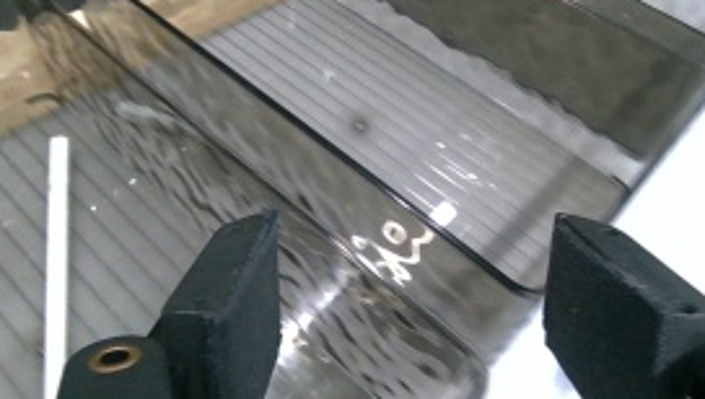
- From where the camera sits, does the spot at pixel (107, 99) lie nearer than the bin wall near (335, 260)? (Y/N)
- N.
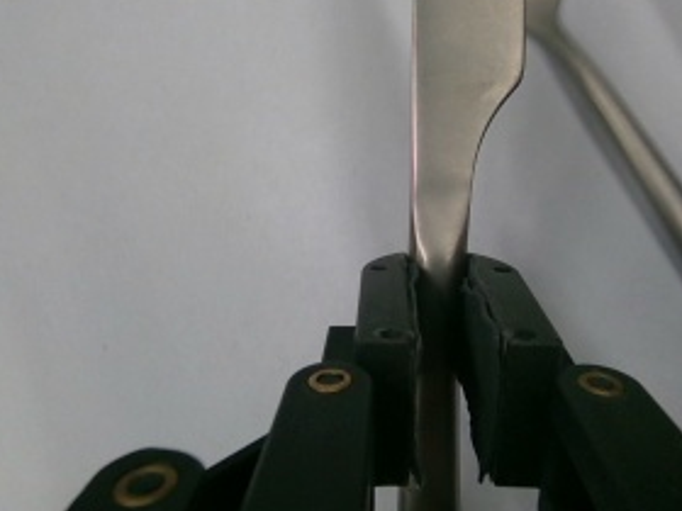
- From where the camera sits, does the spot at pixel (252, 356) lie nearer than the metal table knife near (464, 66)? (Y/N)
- N.
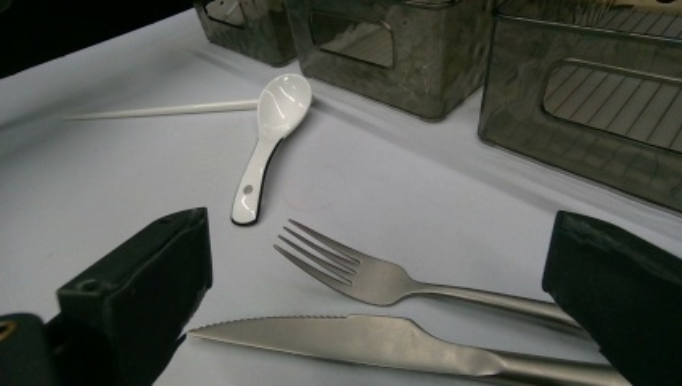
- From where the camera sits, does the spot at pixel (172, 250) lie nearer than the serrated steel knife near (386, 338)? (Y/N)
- Y.
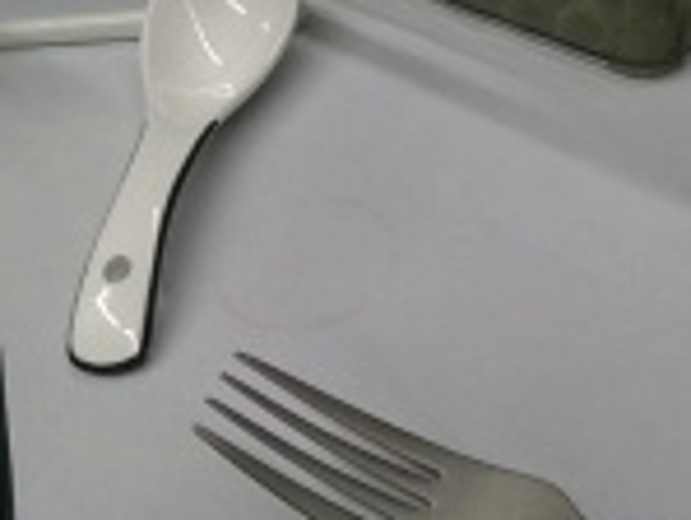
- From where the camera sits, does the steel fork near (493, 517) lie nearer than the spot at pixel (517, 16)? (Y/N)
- Y.
